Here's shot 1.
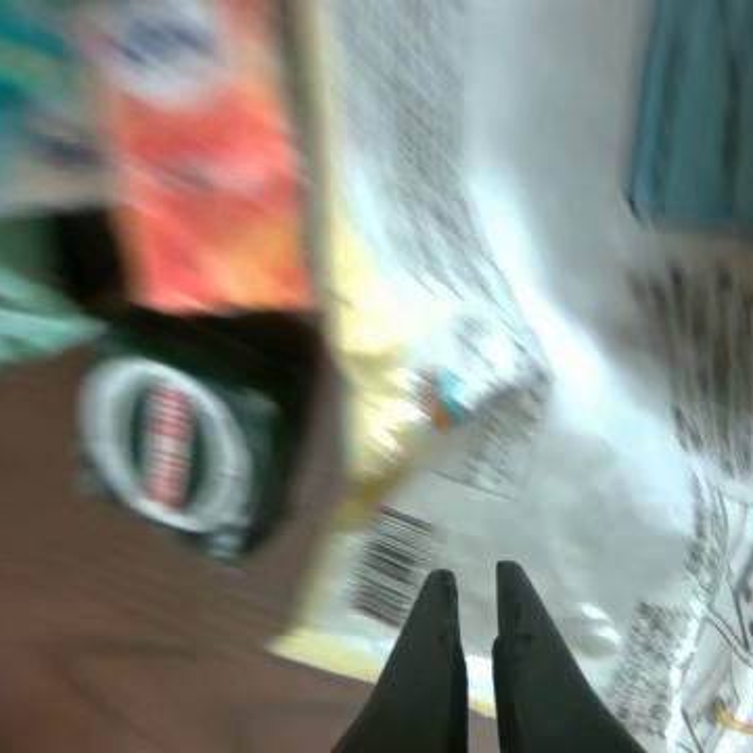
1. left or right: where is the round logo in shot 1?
left
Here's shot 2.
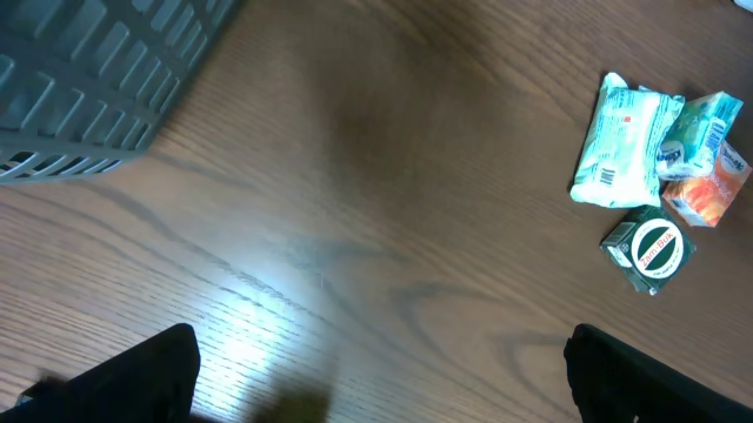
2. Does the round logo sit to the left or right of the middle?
right
